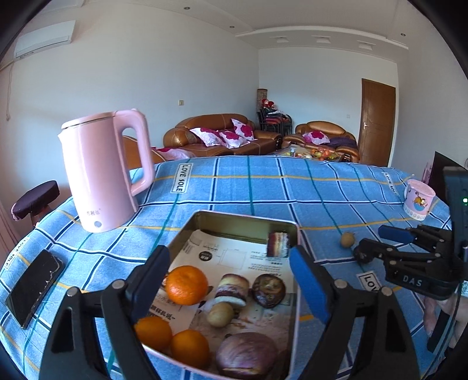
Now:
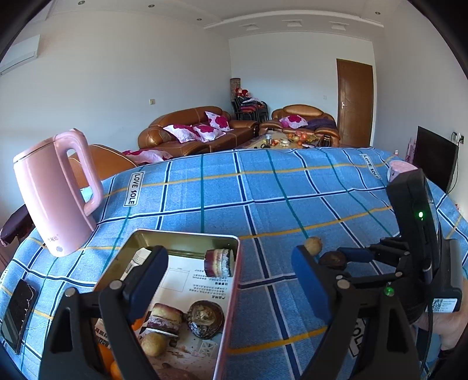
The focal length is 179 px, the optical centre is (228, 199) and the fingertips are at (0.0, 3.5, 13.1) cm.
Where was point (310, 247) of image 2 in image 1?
[346, 239]
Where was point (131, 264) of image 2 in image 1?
[188, 243]
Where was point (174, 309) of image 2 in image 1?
[244, 279]
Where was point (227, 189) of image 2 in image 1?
[272, 188]
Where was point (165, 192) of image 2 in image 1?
[215, 184]
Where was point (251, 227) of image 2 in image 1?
[296, 221]
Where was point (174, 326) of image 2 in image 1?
[245, 294]
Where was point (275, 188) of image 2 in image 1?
[313, 192]
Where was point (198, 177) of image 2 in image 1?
[245, 175]
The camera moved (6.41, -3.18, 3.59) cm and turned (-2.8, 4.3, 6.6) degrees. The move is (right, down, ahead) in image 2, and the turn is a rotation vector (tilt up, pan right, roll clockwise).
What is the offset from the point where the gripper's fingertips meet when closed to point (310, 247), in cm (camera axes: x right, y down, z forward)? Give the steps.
In image 1: (346, 239)
Lens distortion: significant, but it mostly cancels in the depth
With the camera's turn undone = (346, 239) rotated by (2.8, -4.3, -6.6) degrees = (330, 216)
Disparity in y = 216 - 247 = -31 px
Pixels from centre = 216 - 199 = 17 px
Depth = (focal length × move down - pixels from centre × move ahead) / disparity = (179 × (-3.18) - 17 × 3.59) / (-31) = (-569.22 - 61.03) / (-31) = -630.25 / (-31) = 20.3 cm
Right of the camera ≈ 10.3 cm
Down from the camera ≈ 6.0 cm
Offset = (right, down, depth) - fingertips = (10.3, 6.0, 20.3) - (0.0, 3.5, 13.1) = (10.3, 2.5, 7.2) cm
Would closing now pinch that exact spot? no
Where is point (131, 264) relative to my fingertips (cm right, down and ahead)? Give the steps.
In image 1: (188, 243)
Lens distortion: too large to triangulate
Depth ≈ 20.8 cm
Right of the camera ≈ -13.3 cm
Down from the camera ≈ 8.8 cm
Offset = (right, down, depth) - fingertips = (-13.3, 8.8, 20.8) - (0.0, 3.5, 13.1) = (-13.3, 5.3, 7.7) cm
Would closing now pinch that exact spot? no
